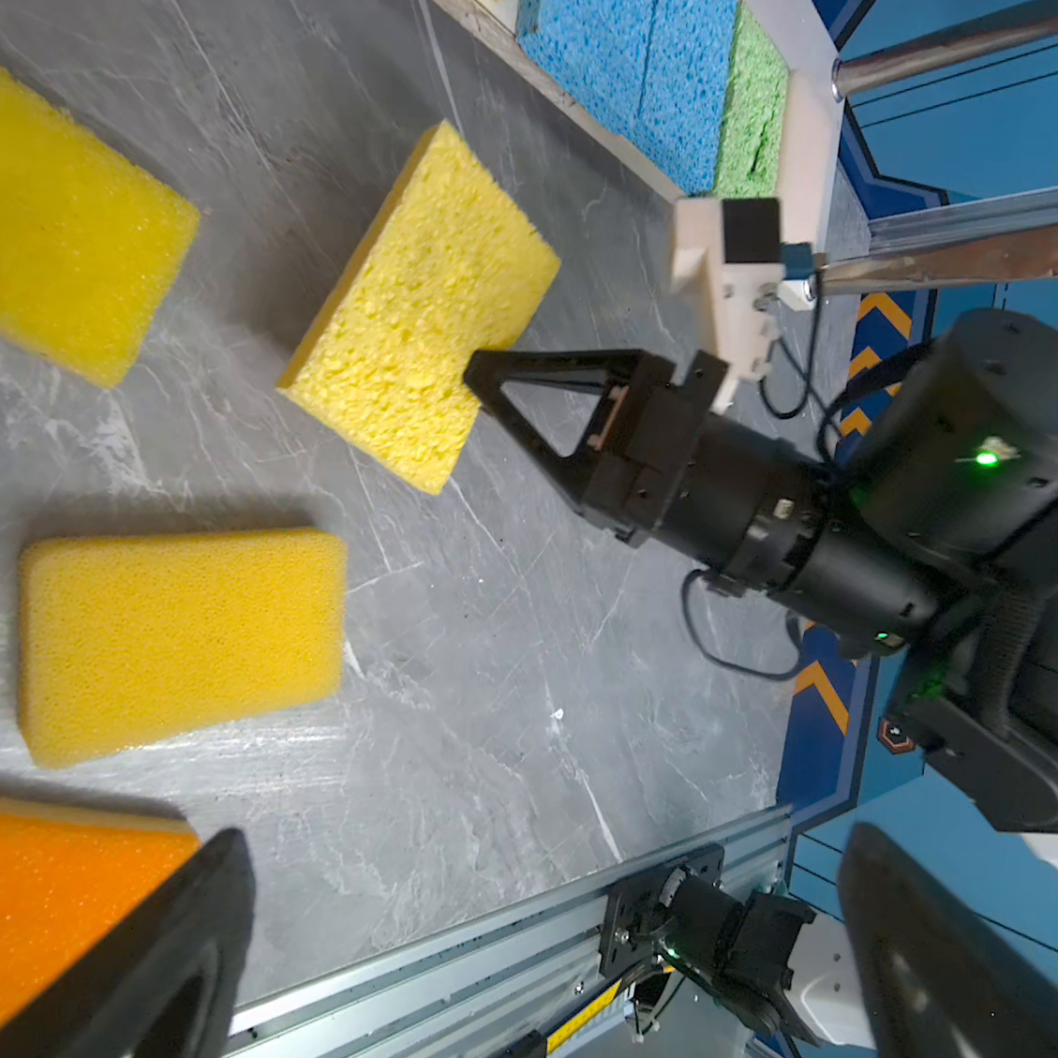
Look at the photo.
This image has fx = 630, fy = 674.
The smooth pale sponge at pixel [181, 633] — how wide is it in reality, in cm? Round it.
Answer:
7cm
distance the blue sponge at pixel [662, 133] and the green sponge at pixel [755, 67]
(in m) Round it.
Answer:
0.12m
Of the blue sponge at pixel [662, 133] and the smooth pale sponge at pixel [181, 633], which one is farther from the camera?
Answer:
The blue sponge
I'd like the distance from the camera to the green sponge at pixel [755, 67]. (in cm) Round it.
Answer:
39cm
